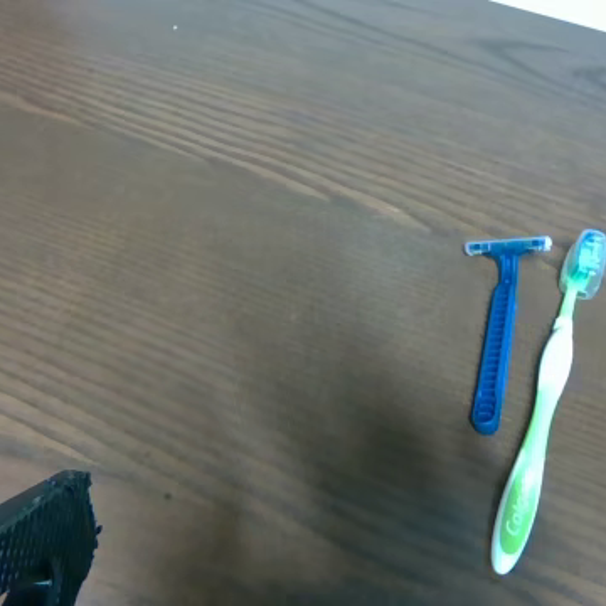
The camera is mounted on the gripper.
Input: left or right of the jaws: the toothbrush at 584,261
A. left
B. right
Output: B
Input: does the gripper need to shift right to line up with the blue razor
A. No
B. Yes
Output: B
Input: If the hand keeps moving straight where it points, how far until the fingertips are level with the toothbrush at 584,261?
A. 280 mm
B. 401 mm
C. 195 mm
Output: C
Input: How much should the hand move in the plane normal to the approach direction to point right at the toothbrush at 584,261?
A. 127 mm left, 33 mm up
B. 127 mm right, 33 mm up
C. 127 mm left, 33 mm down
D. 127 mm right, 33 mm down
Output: D
